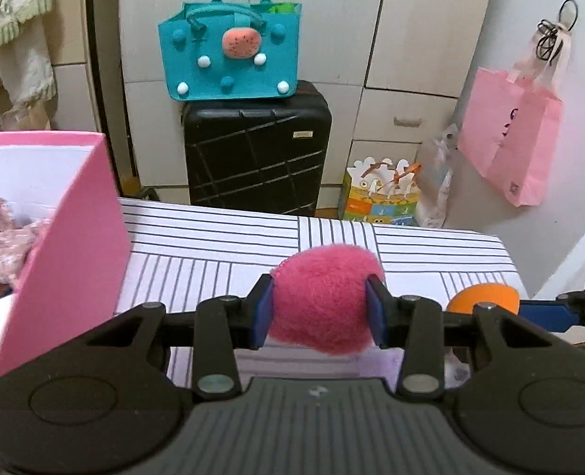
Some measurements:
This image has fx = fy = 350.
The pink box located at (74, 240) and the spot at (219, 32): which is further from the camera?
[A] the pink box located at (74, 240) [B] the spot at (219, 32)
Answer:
B
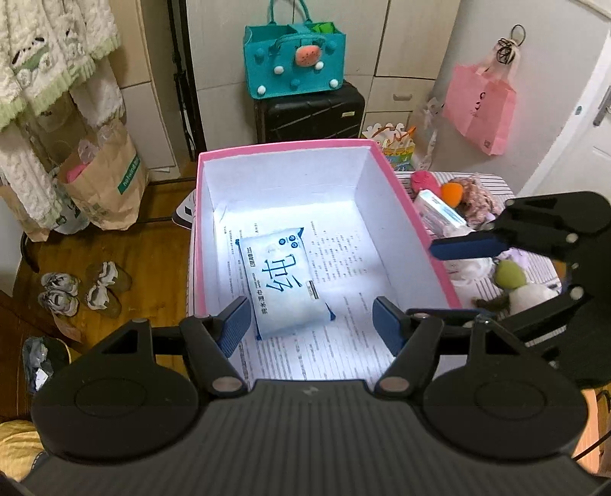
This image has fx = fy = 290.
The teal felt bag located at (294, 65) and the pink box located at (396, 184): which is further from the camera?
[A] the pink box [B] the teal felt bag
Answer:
B
